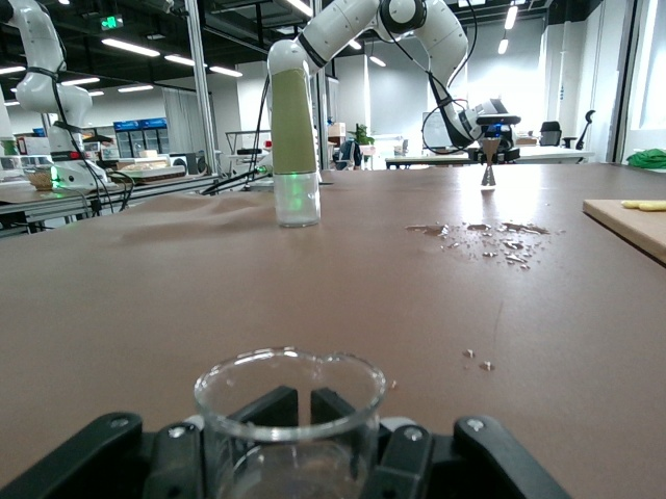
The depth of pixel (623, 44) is 142 cm.
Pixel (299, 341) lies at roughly 26 cm from the camera.
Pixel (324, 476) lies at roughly 11 cm from the camera.
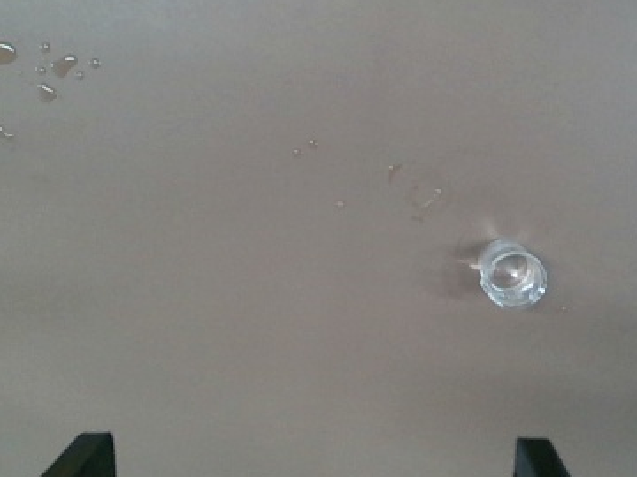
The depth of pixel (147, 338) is 64 cm.
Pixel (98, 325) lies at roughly 65 cm from the camera.
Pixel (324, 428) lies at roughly 65 cm from the camera.
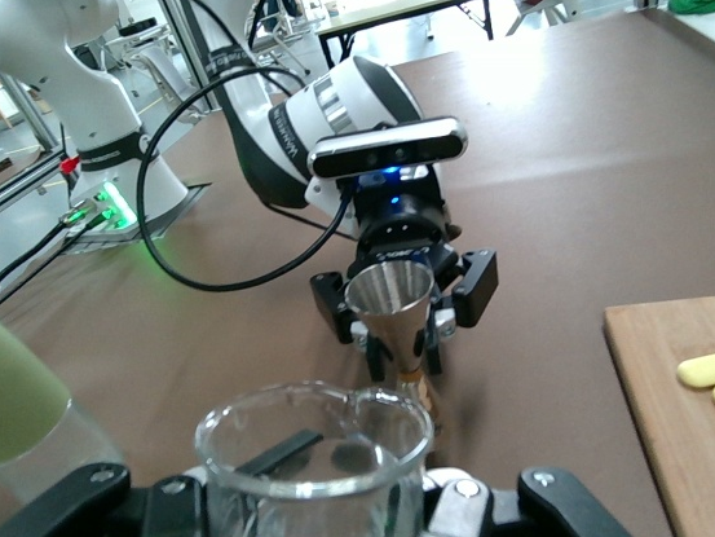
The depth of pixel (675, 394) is 33 cm.
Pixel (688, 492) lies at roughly 28 cm from the camera.
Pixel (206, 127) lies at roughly 135 cm from the camera.
